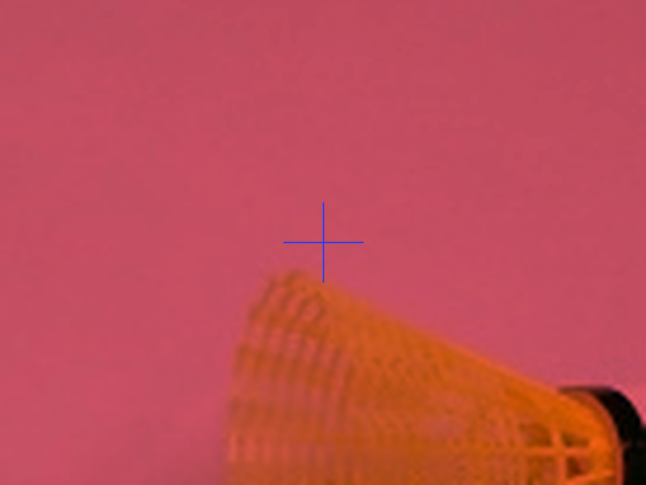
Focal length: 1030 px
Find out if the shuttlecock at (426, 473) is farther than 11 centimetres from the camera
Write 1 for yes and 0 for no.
1
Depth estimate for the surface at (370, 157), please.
approximately 27.8 centimetres
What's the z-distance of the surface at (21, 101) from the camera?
approximately 30.0 centimetres
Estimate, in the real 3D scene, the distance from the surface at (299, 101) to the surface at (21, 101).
approximately 8.1 centimetres
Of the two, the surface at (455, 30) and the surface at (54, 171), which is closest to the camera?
the surface at (54, 171)
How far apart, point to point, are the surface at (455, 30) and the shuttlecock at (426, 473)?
approximately 20.3 centimetres
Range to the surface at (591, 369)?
approximately 21.9 centimetres
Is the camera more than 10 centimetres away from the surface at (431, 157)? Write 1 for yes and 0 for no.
1
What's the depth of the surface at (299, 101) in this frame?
approximately 30.0 centimetres
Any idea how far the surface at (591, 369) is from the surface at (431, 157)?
approximately 8.3 centimetres
